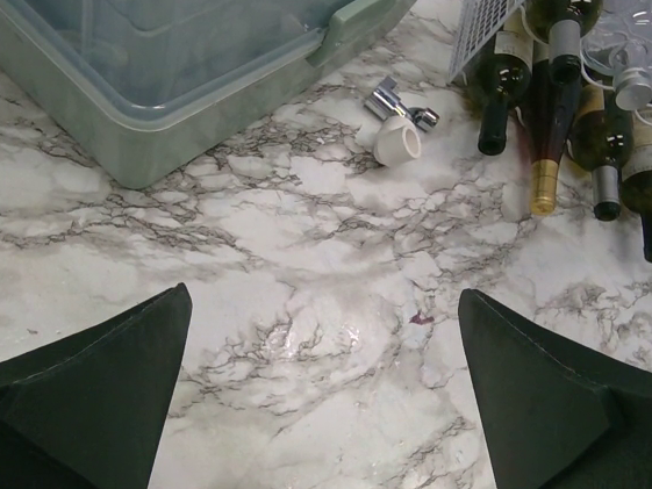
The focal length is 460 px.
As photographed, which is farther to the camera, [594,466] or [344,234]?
[344,234]

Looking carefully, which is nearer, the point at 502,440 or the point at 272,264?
the point at 502,440

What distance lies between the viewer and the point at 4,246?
0.308 meters

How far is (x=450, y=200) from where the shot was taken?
496mm

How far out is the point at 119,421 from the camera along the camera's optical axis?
0.344 feet

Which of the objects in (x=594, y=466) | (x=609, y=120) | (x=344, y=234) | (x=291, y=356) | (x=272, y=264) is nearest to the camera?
(x=594, y=466)

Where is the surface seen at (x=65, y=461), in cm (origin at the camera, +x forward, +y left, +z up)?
(8.6, 4.8, -4.0)

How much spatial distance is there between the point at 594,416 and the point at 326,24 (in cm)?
34.1

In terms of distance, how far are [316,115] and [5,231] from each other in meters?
0.285

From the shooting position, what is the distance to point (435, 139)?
1.719 ft

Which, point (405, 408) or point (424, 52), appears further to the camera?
point (424, 52)

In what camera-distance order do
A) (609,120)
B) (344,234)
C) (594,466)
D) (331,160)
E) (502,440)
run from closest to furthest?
1. (594,466)
2. (502,440)
3. (344,234)
4. (331,160)
5. (609,120)

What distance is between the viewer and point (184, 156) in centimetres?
35.2

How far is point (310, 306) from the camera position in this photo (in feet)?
1.248

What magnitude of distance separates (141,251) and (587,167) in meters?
0.558

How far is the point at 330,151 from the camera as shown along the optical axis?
1.488ft

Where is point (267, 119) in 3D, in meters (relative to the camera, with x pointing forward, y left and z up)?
(0.438, 0.055, 0.120)

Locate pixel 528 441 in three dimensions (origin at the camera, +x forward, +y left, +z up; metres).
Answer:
(0.094, -0.043, -0.042)

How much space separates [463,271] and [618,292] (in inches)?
9.79

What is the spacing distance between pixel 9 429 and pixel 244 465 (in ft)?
0.892

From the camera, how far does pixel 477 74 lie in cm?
53.0

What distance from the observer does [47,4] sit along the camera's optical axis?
0.245 m

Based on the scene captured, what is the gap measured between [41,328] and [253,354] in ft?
0.462
